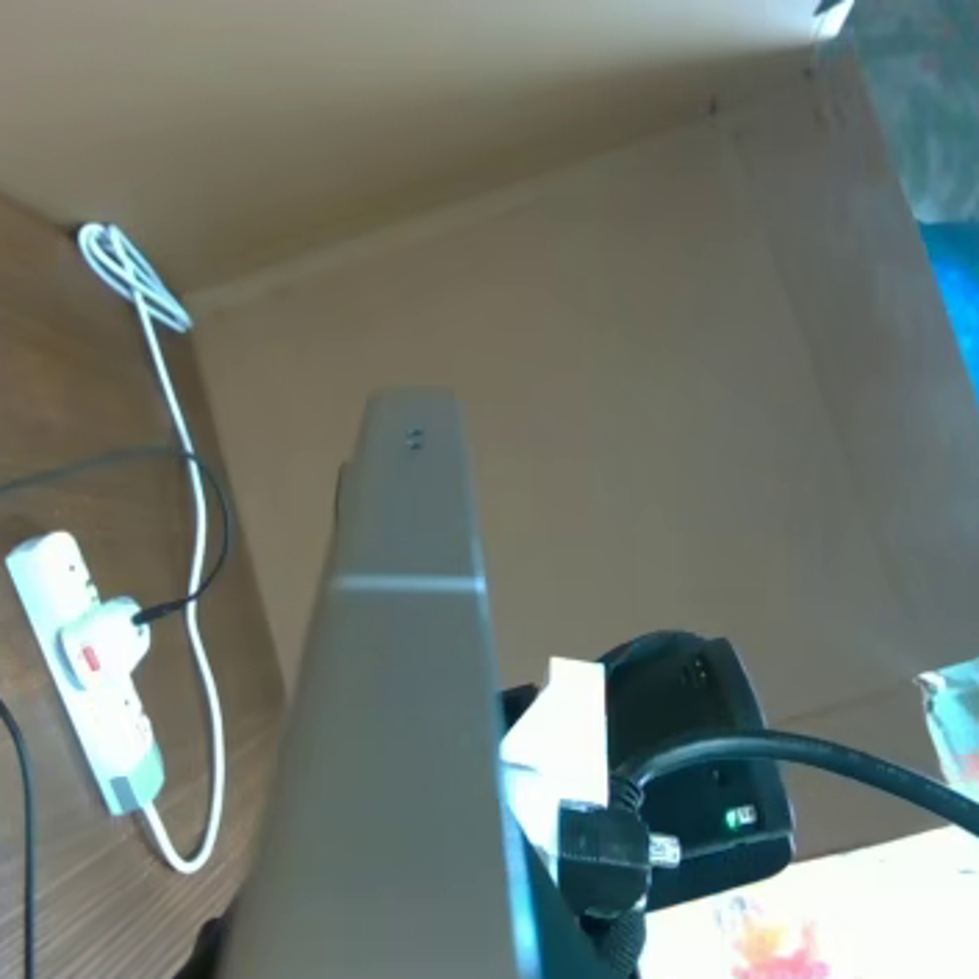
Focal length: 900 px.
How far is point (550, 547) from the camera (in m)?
0.969
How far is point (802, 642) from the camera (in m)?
0.932
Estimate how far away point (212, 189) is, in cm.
83.1
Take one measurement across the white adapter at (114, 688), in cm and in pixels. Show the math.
Real span ≈ 20.1 cm
Edges: (51, 534), (157, 790)
Apparent span = √((157 − 51)² + (790 − 534)²) = 277 px
